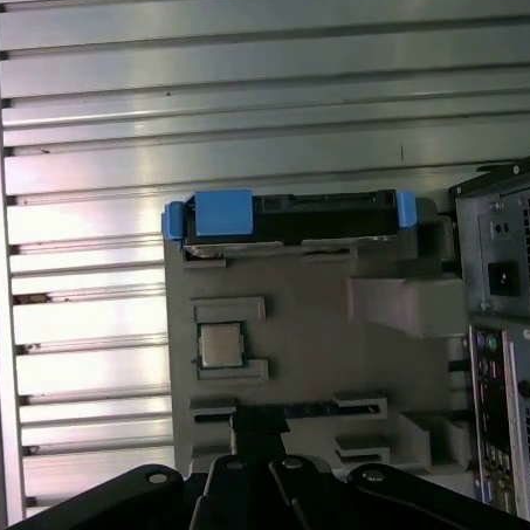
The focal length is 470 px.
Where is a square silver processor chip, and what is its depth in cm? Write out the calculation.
Pixel: (221, 342)
Endpoints: (199, 347), (242, 344)
Size in pixels = sqrt((242 - 199)**2 + (347 - 344)**2) = 43 px
Real size ~ 3.3 cm
Distance = focal length * real size / size in pixels = 470 * 3.3 / 43 = 36.1 cm
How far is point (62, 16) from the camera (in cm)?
37.8
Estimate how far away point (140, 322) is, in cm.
36.9
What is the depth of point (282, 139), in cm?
37.6
